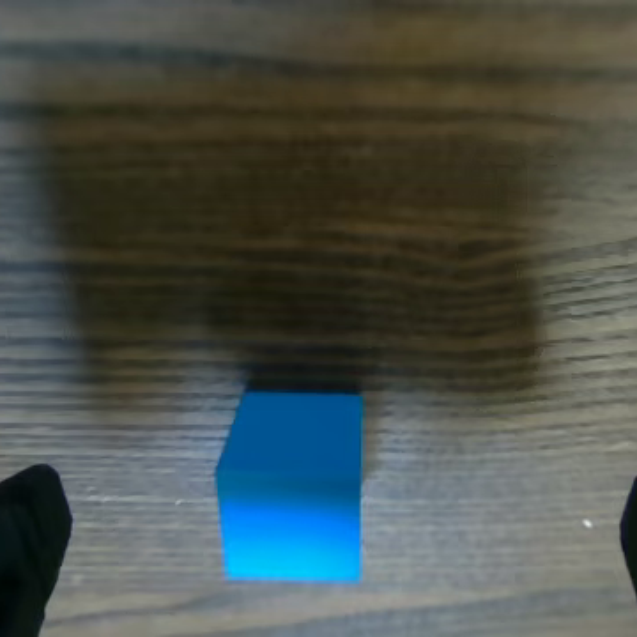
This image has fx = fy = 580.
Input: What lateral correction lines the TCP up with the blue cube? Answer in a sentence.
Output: To be in line with the blue cube, the fingertips should slide 9 mm to the left.
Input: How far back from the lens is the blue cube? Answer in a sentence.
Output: The blue cube appears at a camera distance of 100 mm.
